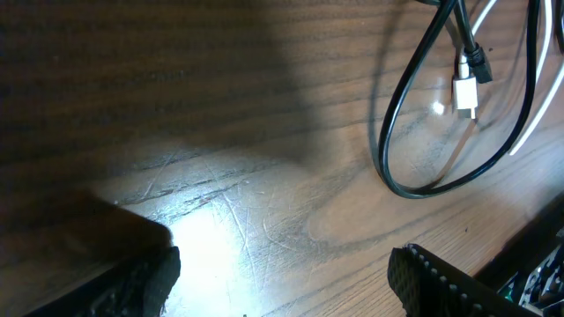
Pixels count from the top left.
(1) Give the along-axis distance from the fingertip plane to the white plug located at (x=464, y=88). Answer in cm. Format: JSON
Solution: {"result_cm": 8.4}
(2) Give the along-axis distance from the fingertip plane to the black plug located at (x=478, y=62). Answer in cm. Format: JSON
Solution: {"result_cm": 8.3}
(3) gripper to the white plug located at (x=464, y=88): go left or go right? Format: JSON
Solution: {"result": "right"}
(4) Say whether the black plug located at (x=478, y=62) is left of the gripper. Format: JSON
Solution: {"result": false}
